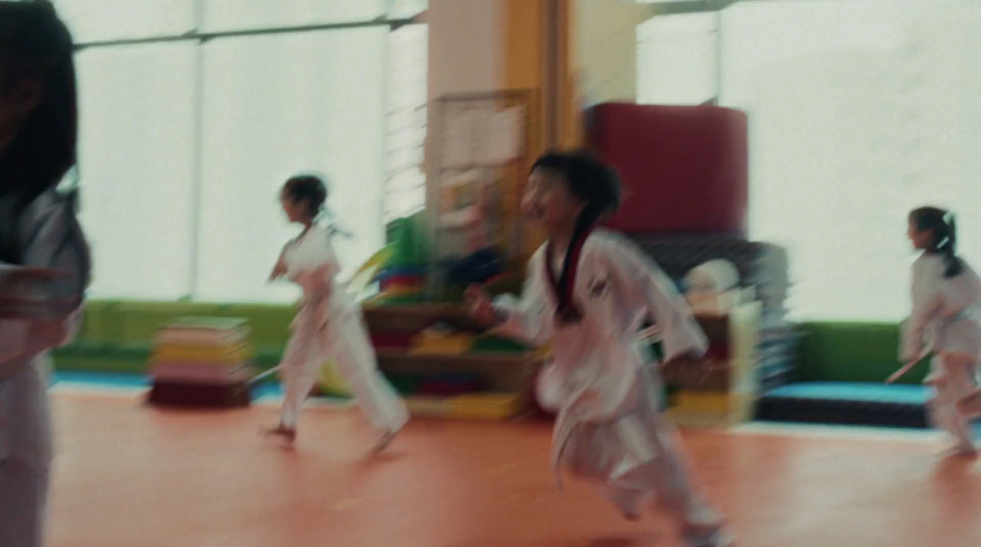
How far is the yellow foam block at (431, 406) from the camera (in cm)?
725.0
